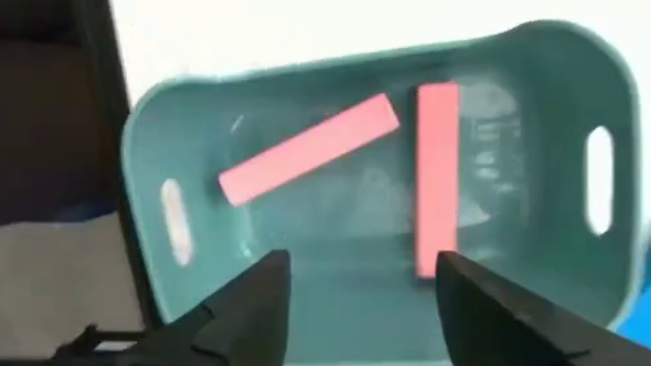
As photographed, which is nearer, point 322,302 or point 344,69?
point 344,69

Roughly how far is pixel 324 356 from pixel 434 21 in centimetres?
13.9

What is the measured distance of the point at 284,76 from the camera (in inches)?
6.32

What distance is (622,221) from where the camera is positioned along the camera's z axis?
133 millimetres

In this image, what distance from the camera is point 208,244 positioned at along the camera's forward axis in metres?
0.175

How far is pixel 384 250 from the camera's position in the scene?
7.85 inches

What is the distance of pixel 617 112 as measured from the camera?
0.127m

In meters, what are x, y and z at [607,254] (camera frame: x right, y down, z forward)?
(0.092, 0.023, 0.138)

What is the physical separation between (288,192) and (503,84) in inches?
4.09

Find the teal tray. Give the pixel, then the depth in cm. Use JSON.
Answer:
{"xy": [384, 63], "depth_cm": 15.8}

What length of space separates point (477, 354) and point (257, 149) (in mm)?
132

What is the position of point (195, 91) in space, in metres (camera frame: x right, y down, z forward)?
(-0.045, -0.031, 0.149)

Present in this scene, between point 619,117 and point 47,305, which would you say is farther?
point 47,305

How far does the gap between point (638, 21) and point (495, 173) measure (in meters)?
0.077

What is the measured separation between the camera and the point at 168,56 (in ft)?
0.667

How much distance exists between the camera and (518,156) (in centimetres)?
18.0

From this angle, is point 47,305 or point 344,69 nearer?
point 344,69

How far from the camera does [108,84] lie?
209 mm
